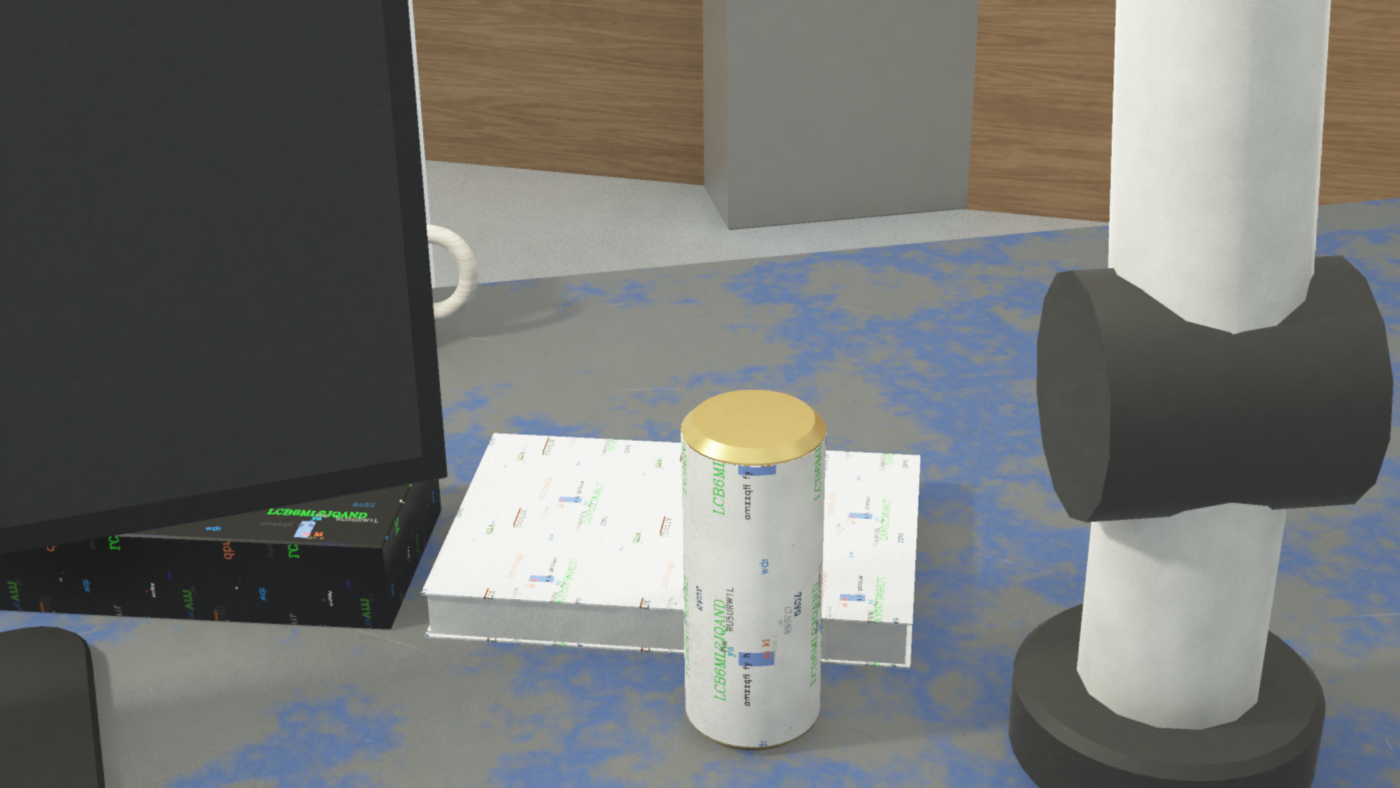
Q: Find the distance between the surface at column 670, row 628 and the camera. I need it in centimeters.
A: 79
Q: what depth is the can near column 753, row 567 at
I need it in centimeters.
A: 69
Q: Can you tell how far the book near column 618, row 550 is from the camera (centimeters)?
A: 82
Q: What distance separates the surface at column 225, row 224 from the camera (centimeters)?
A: 66
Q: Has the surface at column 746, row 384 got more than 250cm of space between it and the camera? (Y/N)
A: N.
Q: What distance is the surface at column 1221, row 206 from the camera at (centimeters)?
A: 61
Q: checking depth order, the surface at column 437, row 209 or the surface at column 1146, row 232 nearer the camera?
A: surface at column 1146, row 232
